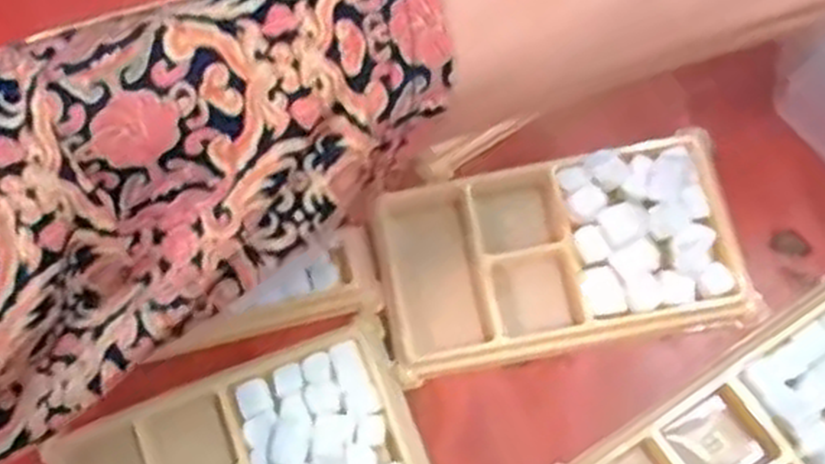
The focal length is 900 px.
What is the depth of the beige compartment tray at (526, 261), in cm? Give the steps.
Edge pixels: (382, 295), (732, 223)
Actual size ~ 13.6 cm
Size in the image = sqrt((732 - 382)**2 + (295 - 223)**2) = 357 px
Depth = focal length * actual size / size in the image = 900 * 13.6 / 357 = 34.3 cm
